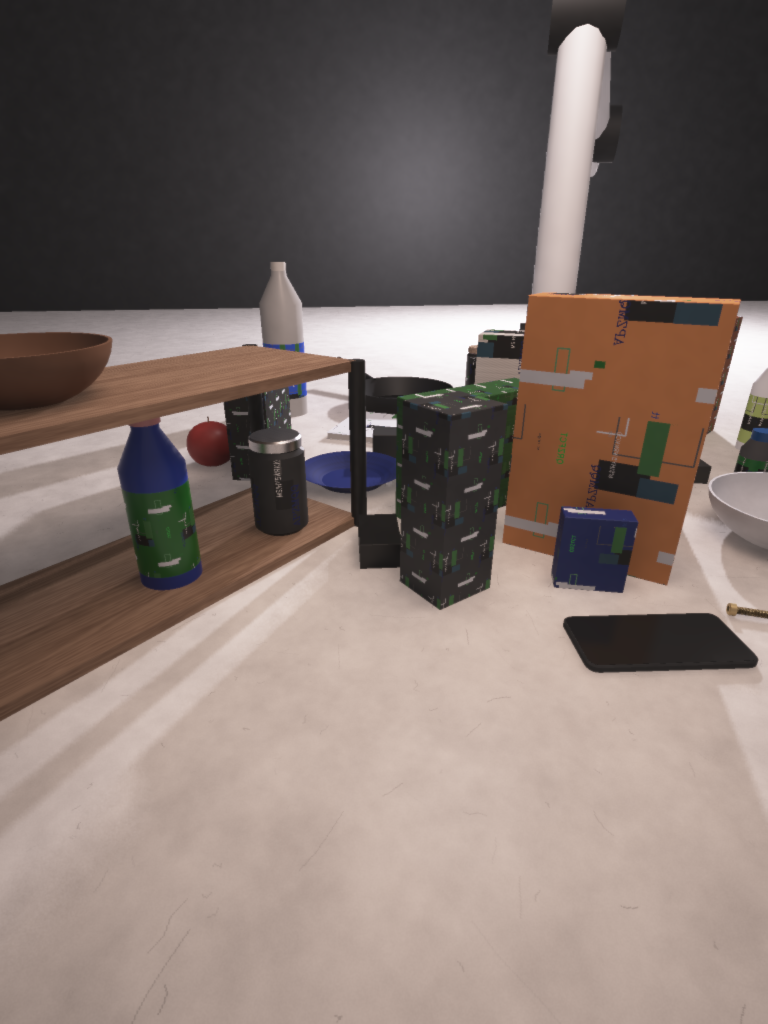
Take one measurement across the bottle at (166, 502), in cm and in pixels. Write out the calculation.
Real span ≈ 6.2 cm
Endpoints: (126, 511), (191, 498)
Span in pixels = √((191 - 126)² + (511 - 498)²) = 66 px
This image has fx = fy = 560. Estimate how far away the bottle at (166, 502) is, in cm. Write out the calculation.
Distance from the camera = focal length · real span / span in pixels = 560 · 6.2 / 66 = 52.6 cm
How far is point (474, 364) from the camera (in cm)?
134.6
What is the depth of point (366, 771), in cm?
38.9
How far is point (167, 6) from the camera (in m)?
2.904
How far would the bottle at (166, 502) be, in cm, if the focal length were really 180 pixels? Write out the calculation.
Distance from the camera = focal length · real span / span in pixels = 180 · 6.2 / 66 = 16.9 cm
